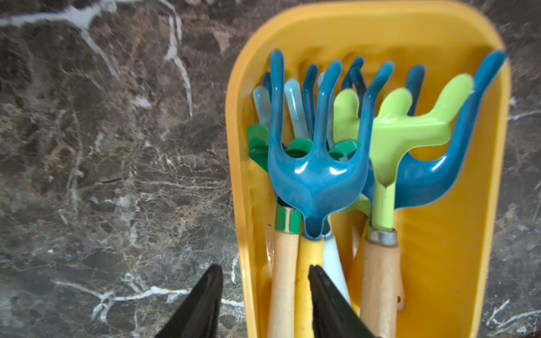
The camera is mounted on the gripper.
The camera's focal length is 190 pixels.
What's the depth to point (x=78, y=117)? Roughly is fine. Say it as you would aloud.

Fifteen centimetres

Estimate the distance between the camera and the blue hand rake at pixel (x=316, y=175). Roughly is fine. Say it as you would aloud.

Eleven centimetres

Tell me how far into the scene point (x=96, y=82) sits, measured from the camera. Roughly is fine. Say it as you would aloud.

Fifteen centimetres

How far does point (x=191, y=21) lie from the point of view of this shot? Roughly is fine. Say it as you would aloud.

Fifteen centimetres

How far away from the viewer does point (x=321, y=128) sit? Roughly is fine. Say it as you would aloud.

Eleven centimetres

